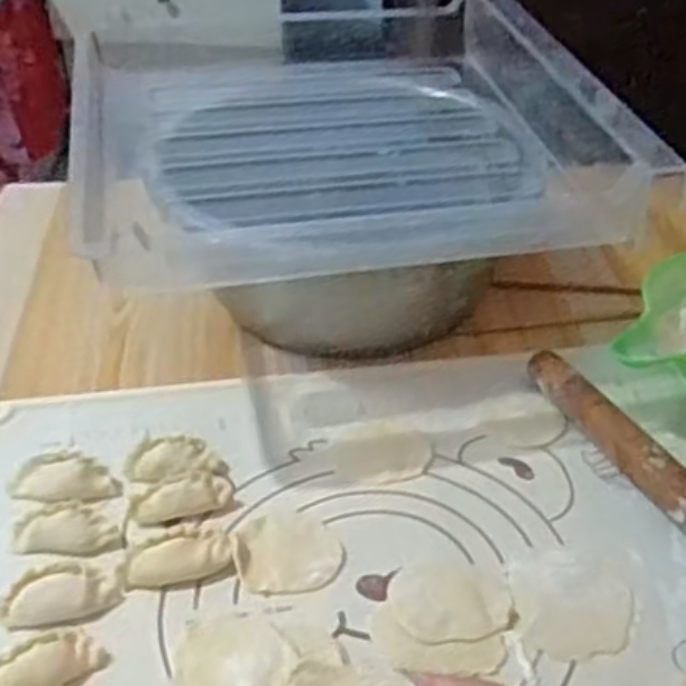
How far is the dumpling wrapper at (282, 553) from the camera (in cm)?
54.5
